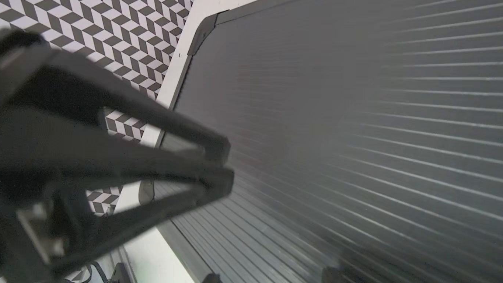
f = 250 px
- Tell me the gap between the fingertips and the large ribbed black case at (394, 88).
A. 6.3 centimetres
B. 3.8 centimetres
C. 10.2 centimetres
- C
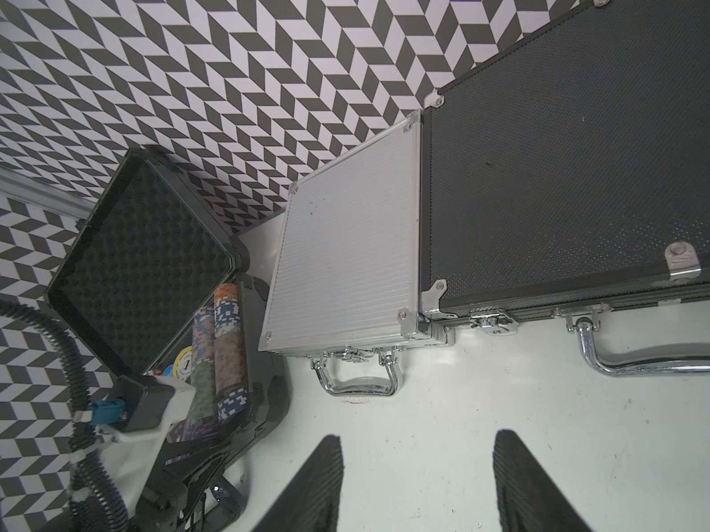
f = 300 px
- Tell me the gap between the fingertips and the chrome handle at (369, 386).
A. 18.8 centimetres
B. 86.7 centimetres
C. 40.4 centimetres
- A
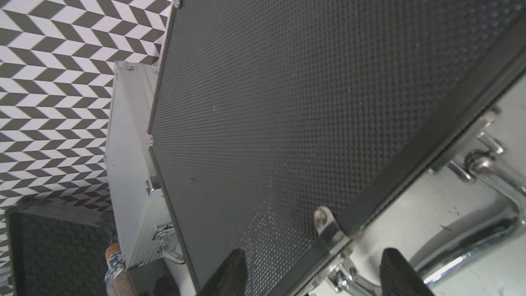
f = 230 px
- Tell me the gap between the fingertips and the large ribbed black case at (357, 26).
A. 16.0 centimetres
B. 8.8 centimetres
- B
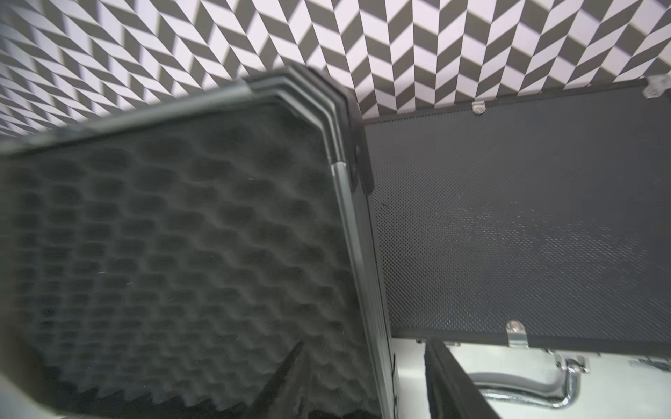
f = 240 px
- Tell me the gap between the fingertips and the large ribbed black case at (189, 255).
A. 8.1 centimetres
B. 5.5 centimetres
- A
